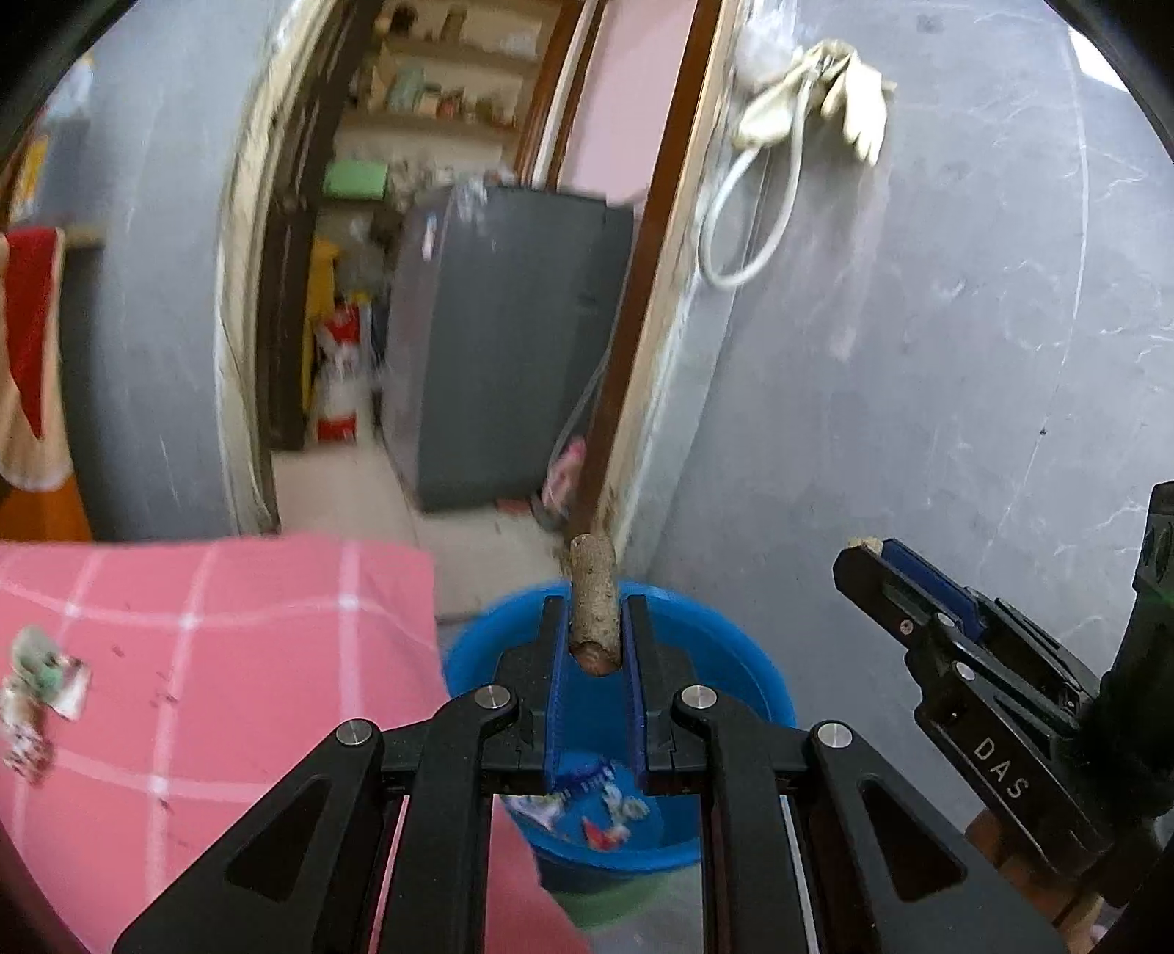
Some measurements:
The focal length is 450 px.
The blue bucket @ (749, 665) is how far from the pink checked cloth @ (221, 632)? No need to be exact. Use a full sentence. The distance from the pink checked cloth to the blue bucket is 15 in.
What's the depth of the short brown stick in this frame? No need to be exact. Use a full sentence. The short brown stick sits 4 in from the camera.
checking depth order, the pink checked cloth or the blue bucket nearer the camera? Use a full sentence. Looking at the pink checked cloth and the blue bucket, what sits nearer the lens is the pink checked cloth.
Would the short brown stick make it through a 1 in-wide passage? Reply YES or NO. YES
